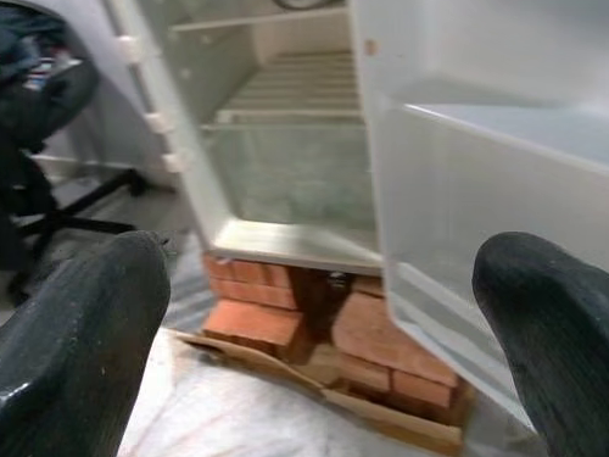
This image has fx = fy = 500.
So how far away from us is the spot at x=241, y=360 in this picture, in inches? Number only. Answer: 40.2
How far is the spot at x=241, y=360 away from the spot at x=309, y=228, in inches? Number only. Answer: 12.4
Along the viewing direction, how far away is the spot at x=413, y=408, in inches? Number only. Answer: 33.0
